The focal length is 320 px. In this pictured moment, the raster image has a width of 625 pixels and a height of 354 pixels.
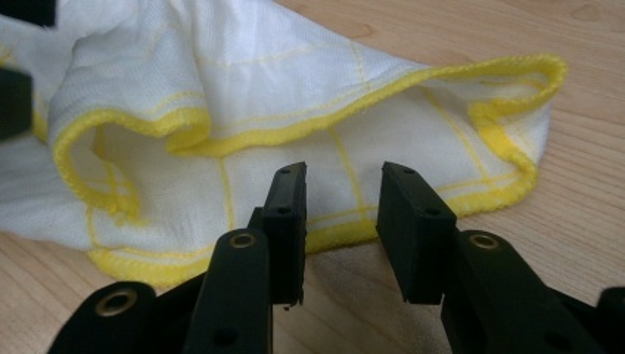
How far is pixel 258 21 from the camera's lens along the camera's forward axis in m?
0.146

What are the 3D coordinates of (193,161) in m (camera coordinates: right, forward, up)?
(-0.041, 0.112, 0.005)

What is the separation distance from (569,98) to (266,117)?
12.7 centimetres

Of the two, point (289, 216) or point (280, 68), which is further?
point (280, 68)

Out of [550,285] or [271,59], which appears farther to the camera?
[271,59]

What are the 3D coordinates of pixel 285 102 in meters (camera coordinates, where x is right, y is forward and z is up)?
(-0.009, 0.109, 0.025)

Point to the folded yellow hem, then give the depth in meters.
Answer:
(347,227), 0.112 meters

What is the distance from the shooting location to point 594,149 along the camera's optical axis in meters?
0.121

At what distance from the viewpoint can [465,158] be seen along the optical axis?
121 mm

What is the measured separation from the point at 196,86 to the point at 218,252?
52 mm

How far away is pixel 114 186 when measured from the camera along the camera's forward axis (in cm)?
9.5

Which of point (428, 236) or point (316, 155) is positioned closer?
point (428, 236)

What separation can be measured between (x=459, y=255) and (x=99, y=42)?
135mm

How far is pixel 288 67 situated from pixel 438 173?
0.069 meters

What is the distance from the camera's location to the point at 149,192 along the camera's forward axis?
0.100 metres

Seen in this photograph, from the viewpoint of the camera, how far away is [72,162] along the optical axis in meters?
0.085

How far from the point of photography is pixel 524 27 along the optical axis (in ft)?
0.513

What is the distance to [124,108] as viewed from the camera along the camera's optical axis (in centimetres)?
8.2
